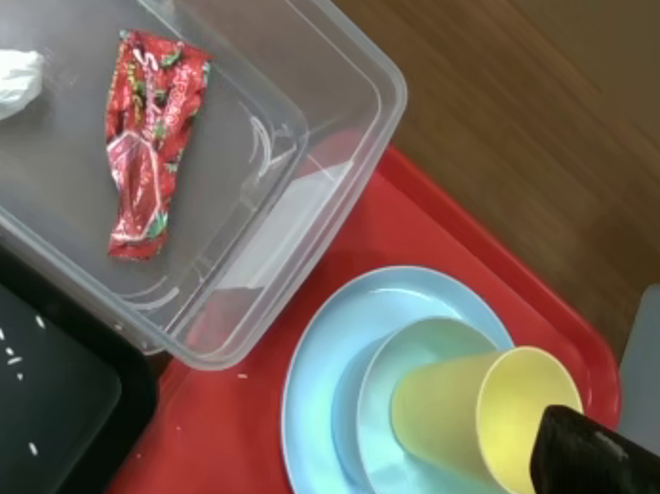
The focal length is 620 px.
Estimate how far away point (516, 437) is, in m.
0.32
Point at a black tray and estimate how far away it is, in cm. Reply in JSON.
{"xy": [78, 405], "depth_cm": 31.9}
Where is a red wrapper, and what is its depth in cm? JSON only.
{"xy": [158, 82], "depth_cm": 35.8}
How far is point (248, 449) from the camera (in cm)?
34.9
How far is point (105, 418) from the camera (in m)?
0.32
